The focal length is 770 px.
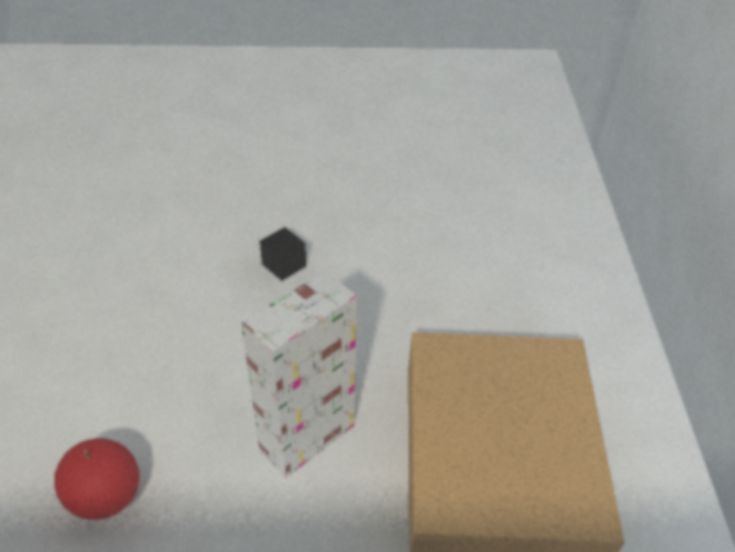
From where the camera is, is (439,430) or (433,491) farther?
(439,430)

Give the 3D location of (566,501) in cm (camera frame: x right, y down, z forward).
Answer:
(16.5, 18.7, 62.7)

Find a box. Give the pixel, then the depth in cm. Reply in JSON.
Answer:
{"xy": [507, 457], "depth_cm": 65.6}

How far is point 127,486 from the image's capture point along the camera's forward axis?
644mm

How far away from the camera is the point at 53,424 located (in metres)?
0.739

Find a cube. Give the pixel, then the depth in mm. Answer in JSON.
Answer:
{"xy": [282, 253], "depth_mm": 866}

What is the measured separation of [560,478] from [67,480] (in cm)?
41.4

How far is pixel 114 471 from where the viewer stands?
0.638 metres

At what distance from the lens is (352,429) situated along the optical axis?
2.441 feet

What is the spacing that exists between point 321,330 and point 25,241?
49.6cm

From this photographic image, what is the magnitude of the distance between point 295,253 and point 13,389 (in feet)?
1.071

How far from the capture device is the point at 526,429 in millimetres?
678

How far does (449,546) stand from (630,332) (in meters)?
0.357

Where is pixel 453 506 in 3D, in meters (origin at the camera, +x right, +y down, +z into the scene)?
(0.071, 0.190, 0.621)

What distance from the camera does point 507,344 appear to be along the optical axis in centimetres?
74.9

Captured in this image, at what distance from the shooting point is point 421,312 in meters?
0.859

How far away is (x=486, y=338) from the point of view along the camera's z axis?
75.4 cm

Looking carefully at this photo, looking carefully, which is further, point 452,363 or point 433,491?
point 452,363
